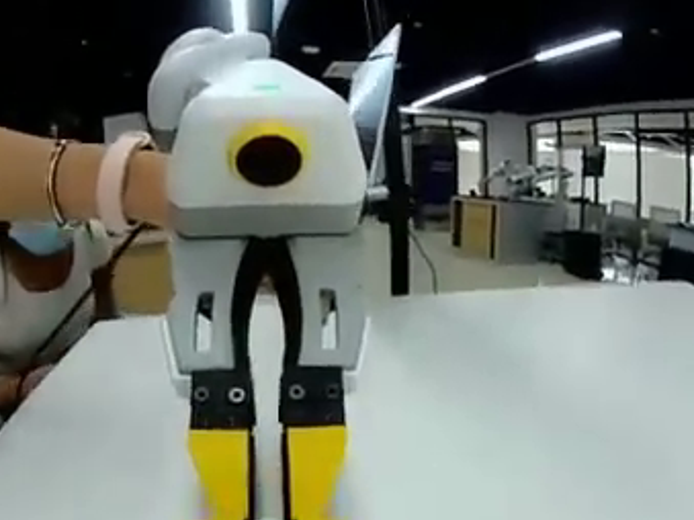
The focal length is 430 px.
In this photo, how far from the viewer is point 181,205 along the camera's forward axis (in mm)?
156

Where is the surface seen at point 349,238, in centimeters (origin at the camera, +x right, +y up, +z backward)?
(0.1, 0.9, -18.7)

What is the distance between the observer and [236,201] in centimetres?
15.7

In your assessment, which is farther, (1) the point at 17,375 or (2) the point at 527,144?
(2) the point at 527,144

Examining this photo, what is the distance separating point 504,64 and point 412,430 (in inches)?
230.44

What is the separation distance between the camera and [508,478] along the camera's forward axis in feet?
0.731

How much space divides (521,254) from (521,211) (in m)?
0.504

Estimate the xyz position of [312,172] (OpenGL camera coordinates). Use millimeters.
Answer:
(-12, 32, -156)

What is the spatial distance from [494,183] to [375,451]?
19.006ft

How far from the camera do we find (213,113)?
0.136 meters

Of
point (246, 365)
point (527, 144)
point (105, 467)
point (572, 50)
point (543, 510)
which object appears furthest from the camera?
point (527, 144)

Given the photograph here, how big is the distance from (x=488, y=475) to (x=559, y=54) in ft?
17.591

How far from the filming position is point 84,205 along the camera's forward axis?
0.772 ft

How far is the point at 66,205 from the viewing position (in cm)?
23.6

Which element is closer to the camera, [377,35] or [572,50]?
[377,35]

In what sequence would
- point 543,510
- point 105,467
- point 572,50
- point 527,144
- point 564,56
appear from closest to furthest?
1. point 543,510
2. point 105,467
3. point 572,50
4. point 564,56
5. point 527,144

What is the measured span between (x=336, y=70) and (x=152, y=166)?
5.608 m

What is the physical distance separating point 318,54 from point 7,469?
17.856 ft

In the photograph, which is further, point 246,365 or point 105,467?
point 105,467

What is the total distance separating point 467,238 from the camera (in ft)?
17.048

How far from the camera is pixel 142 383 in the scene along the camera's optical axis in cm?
34.0

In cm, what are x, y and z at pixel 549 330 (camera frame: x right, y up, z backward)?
(25.2, -7.5, -48.5)

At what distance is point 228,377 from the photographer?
5.72 inches
